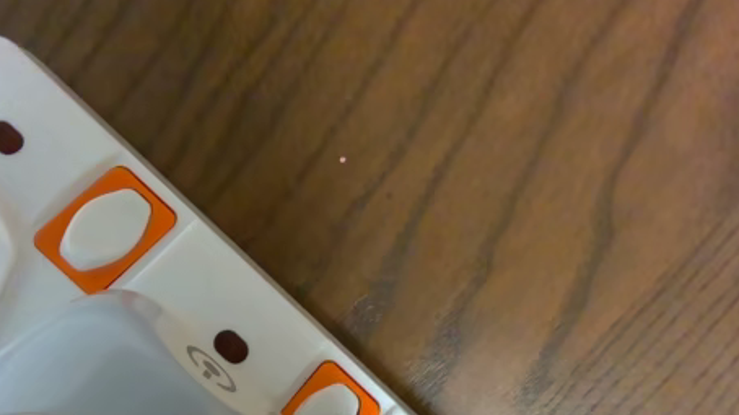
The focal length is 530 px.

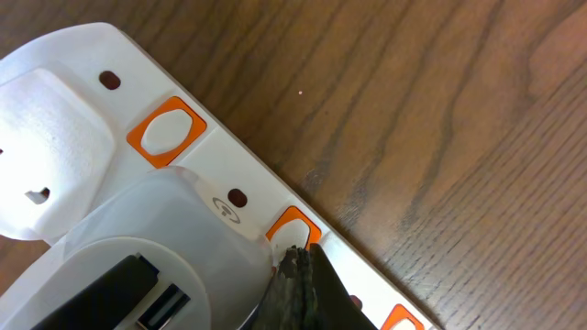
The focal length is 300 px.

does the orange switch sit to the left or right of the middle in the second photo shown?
Left
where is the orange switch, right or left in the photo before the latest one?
Left
